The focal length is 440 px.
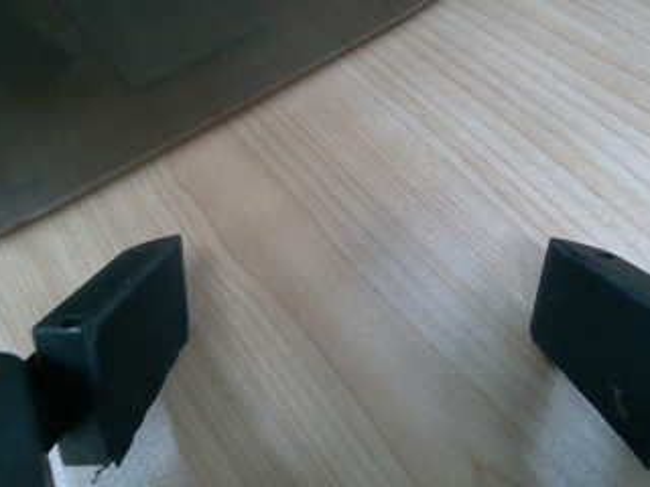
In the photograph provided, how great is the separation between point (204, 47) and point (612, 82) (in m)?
0.125

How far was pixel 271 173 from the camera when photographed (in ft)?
0.397

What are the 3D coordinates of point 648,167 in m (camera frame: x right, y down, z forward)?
(0.090, -0.021, 0.124)

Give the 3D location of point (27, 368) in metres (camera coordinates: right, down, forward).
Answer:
(-0.041, 0.017, 0.059)

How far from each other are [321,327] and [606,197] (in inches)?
3.31

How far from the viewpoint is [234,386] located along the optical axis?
94 millimetres

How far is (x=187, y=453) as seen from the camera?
8.8 centimetres

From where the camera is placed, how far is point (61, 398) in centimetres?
6.1

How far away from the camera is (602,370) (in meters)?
0.073

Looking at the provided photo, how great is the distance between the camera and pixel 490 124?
13.0 centimetres

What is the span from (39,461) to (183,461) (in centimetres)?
4.7

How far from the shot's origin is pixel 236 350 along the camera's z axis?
9.8cm

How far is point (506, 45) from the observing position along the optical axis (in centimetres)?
14.7

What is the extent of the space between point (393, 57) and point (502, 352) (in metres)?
0.097

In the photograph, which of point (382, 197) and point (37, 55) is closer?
point (37, 55)

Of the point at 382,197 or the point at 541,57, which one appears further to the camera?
the point at 541,57

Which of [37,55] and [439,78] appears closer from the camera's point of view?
[37,55]

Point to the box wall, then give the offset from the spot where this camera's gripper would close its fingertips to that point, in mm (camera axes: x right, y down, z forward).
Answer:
[39,112], offset (-61, -31, -30)
